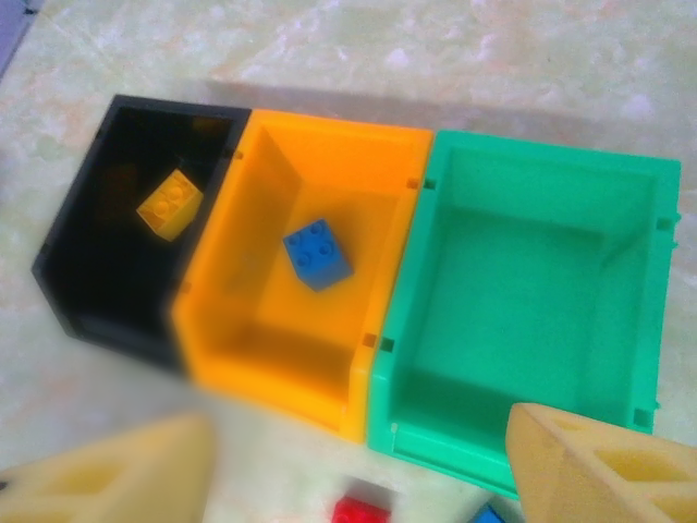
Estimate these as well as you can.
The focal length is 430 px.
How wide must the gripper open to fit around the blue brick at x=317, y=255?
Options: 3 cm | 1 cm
3 cm
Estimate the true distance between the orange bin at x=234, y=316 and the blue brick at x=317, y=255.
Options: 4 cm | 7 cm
7 cm
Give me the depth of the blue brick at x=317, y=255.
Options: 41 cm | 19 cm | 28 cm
28 cm
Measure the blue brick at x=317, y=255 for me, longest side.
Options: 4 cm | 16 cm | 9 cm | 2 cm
4 cm
